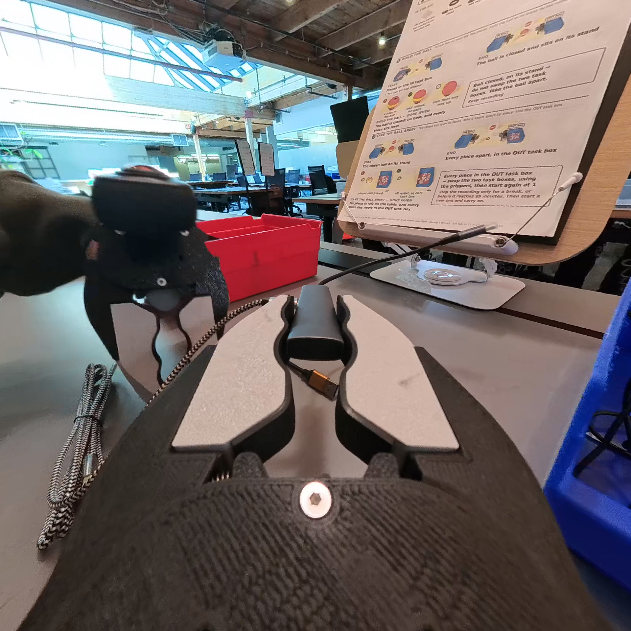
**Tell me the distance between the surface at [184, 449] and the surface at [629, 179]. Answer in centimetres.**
about 188.6 centimeters

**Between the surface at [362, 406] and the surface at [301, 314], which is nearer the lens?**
the surface at [362, 406]

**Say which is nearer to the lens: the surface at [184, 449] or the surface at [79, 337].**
the surface at [184, 449]

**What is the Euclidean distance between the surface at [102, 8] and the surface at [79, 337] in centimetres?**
about 595.9 centimeters

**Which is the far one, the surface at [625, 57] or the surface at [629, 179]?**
the surface at [629, 179]

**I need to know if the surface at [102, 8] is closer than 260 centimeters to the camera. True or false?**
false

